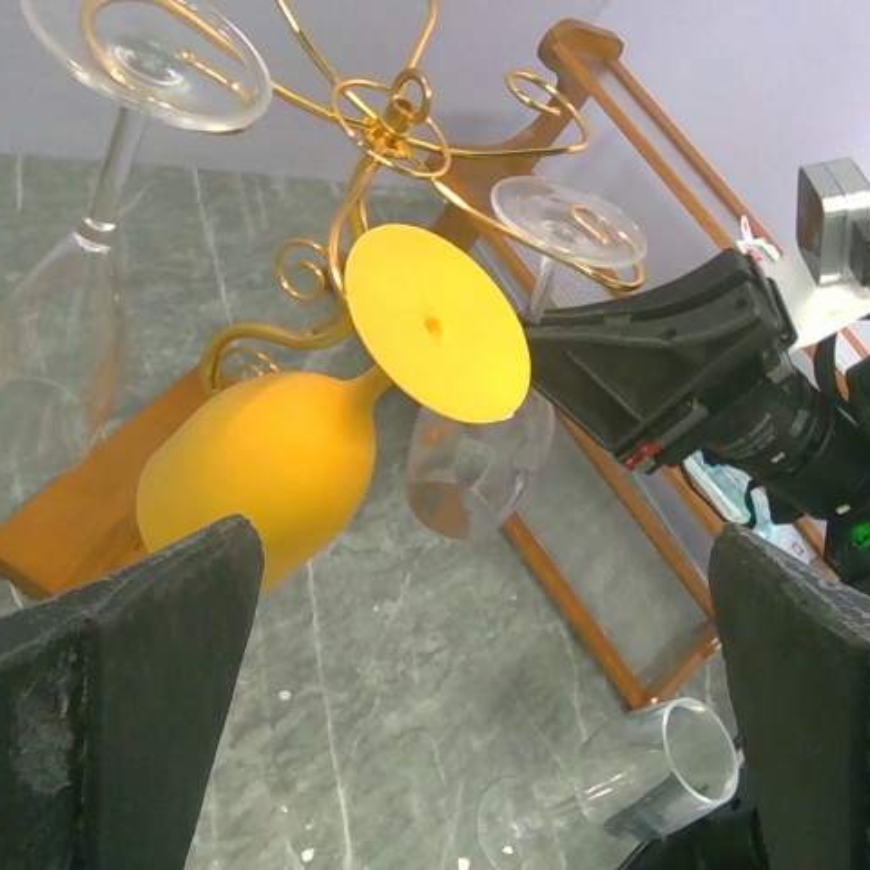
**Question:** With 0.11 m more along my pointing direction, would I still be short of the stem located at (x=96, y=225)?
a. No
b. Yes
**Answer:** b

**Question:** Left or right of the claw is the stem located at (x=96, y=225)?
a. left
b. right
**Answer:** a

